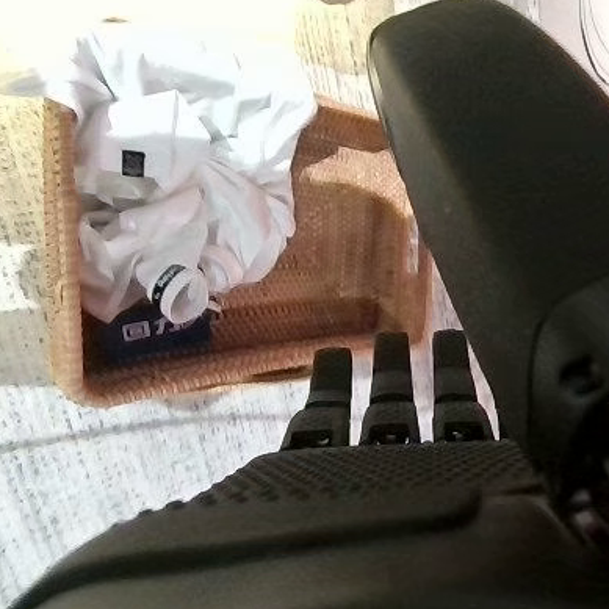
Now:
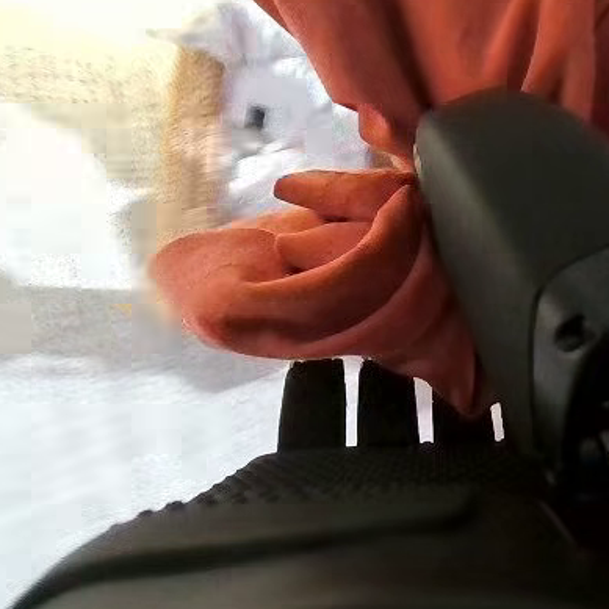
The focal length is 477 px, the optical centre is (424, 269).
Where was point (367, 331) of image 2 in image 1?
moved
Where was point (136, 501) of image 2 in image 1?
hidden
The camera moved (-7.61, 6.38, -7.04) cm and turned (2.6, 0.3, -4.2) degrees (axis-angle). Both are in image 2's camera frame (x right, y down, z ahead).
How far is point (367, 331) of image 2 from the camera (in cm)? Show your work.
Same point in image 1: it moved, so can't triangulate
Depth by eye ≈ 9.7 cm
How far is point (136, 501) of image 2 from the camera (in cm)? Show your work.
Same point in image 1: hidden, so can't triangulate
Depth by eye ≈ 69.2 cm
